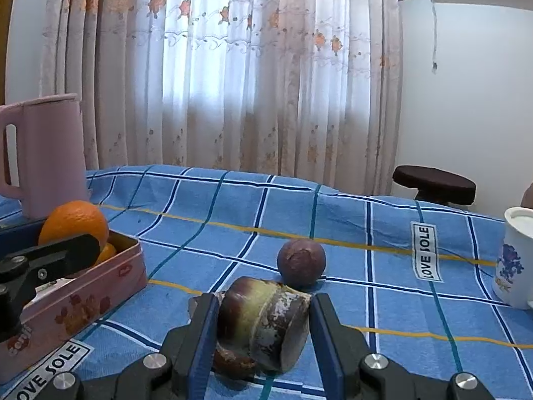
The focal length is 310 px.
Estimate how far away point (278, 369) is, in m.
0.112
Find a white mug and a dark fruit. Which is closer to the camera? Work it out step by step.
White mug: pixel (525, 231), depth ~ 24.3 cm
Dark fruit: pixel (301, 258), depth ~ 29.9 cm
Comparison: 24.3 < 29.9
Closer to the camera: white mug
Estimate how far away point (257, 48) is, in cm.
135.1
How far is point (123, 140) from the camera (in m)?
1.069
